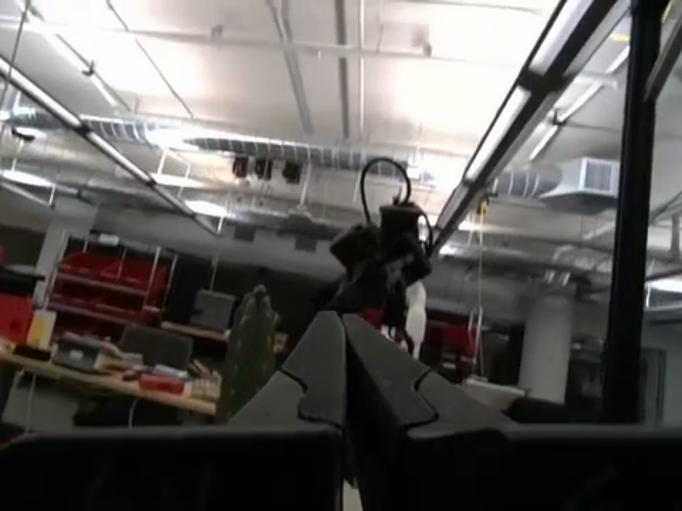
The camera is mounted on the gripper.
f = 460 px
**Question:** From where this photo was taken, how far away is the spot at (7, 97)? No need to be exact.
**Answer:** 4.3 m.

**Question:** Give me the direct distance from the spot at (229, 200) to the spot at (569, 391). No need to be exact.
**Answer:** 4.3 m.

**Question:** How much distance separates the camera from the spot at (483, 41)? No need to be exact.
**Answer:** 3.3 m.

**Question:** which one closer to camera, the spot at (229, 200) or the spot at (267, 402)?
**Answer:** The spot at (267, 402).

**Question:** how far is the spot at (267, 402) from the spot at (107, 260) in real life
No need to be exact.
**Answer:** 5.9 m.

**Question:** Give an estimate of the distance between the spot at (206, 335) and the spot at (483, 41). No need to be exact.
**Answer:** 4.1 m.

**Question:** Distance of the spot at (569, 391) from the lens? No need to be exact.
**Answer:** 4.8 m.

